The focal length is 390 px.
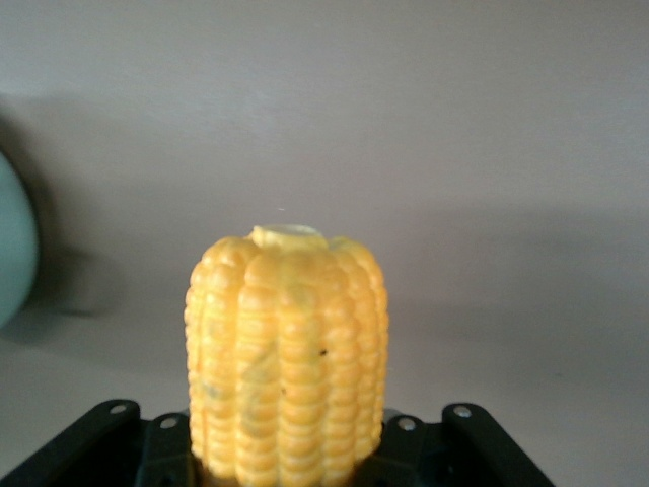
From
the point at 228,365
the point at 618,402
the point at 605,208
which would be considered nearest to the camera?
the point at 228,365

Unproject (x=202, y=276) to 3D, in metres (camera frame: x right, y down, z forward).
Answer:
(-0.028, 0.007, 0.088)

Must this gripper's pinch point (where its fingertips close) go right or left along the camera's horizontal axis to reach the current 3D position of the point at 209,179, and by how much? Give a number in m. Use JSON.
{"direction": "left", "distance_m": 0.093}

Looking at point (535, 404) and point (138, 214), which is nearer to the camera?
point (535, 404)

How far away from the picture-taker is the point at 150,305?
0.388 m

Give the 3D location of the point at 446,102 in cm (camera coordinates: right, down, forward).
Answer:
(9.1, -10.9, 29.8)

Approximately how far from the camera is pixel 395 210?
324 mm

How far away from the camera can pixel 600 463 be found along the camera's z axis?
0.339 metres

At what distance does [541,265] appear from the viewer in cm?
31.2

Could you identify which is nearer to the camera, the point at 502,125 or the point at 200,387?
the point at 200,387

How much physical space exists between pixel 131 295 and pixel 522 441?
0.394 m

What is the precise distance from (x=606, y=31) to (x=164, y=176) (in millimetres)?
362

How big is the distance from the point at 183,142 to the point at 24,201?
16.1 cm

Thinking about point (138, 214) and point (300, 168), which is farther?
point (138, 214)

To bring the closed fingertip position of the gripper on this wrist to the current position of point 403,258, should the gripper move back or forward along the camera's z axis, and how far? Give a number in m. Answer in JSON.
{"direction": "forward", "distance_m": 0.168}

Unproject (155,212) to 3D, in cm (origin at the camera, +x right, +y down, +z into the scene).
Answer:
(-16.0, -3.0, 36.4)

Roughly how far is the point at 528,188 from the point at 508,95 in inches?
2.80

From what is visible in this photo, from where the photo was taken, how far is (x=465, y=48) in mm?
288

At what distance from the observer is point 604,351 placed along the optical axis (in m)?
0.317

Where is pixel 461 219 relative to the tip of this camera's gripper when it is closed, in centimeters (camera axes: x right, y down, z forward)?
(11.9, -8.0, 15.2)

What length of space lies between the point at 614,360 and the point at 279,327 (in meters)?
0.349

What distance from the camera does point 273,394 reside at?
0.081 meters

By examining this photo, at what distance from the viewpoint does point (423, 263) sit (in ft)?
1.080

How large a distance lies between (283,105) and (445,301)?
0.213m

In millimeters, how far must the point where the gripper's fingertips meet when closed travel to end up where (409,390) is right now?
224

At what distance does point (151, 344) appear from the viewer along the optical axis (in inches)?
15.67

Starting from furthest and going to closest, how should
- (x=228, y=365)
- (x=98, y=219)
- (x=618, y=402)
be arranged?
(x=98, y=219), (x=618, y=402), (x=228, y=365)
